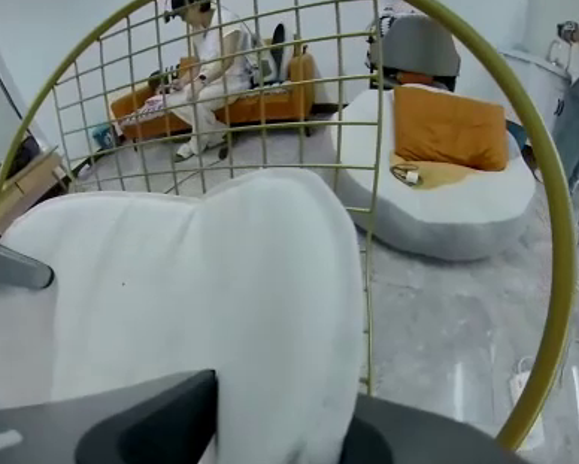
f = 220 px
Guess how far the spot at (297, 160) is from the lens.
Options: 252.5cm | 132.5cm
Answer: 132.5cm
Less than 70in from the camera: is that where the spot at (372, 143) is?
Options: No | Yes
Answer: Yes
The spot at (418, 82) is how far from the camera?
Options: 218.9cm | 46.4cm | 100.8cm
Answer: 100.8cm
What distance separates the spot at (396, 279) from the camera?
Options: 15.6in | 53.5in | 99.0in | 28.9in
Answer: 28.9in
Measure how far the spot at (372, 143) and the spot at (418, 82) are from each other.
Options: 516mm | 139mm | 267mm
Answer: 516mm
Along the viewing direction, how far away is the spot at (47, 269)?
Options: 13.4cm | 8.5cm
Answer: 13.4cm
